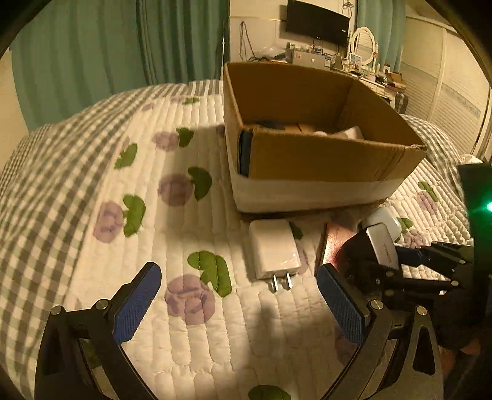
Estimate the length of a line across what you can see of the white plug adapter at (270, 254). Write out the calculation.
True size ≈ 3.9 cm
Edges: (253, 257), (297, 250)
Size in pixels = √((297 − 253)² + (257 − 250)²) = 45 px
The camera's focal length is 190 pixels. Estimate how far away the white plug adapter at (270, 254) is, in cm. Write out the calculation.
Distance from the camera = focal length × true size ÷ size in pixels = 190 × 3.9 ÷ 45 = 16.5 cm
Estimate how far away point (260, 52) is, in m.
1.361
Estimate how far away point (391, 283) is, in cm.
10.4
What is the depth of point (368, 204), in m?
0.210
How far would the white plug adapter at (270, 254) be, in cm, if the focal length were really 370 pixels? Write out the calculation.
Distance from the camera = focal length × true size ÷ size in pixels = 370 × 3.9 ÷ 45 = 32.1 cm
